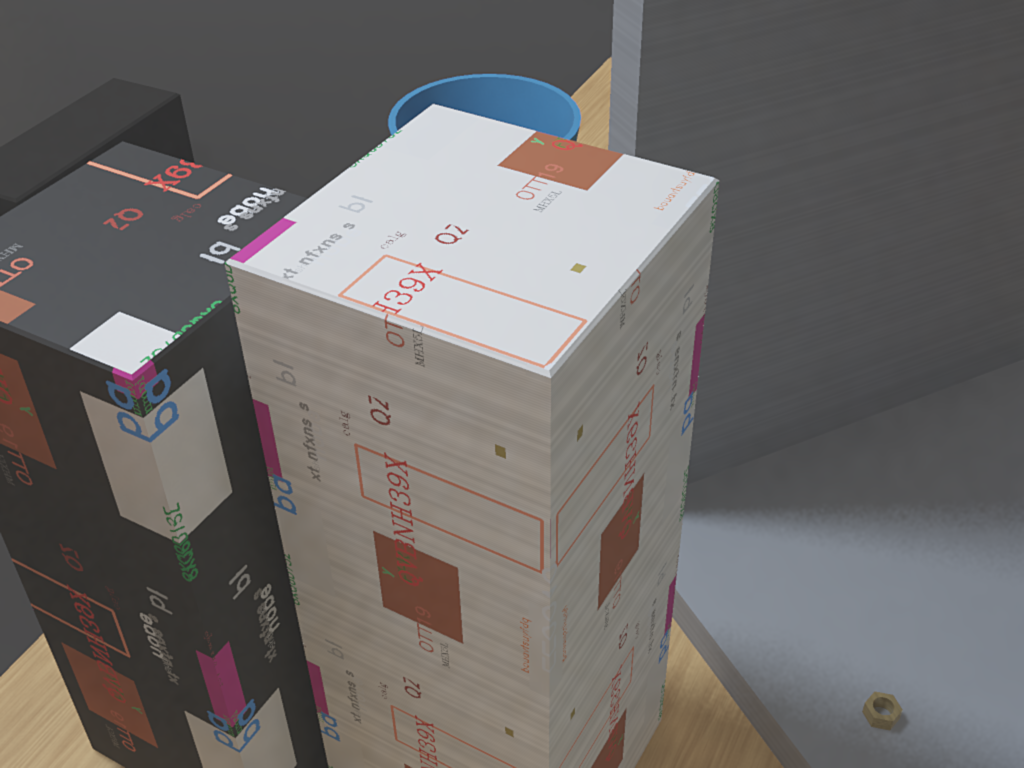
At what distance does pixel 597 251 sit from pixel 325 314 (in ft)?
0.177

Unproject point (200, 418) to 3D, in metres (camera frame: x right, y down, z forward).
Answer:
(-0.067, 0.007, 0.258)

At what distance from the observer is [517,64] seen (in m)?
2.651

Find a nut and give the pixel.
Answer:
(884, 703)

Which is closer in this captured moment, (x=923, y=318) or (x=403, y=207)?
(x=403, y=207)

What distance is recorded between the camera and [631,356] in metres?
0.241

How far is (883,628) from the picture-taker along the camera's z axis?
0.391m

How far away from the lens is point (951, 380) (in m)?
0.480

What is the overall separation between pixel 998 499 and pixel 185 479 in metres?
0.302

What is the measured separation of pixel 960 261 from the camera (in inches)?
17.17

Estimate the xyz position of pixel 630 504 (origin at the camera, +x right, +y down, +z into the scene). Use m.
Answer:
(0.027, 0.027, 0.274)

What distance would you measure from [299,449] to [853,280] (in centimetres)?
23.2

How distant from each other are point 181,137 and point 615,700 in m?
1.931

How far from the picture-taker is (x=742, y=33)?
331mm

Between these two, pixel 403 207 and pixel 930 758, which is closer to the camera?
pixel 403 207

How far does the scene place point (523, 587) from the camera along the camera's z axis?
247 millimetres

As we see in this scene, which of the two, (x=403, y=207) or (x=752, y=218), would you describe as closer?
(x=403, y=207)

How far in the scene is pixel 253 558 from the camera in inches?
11.60
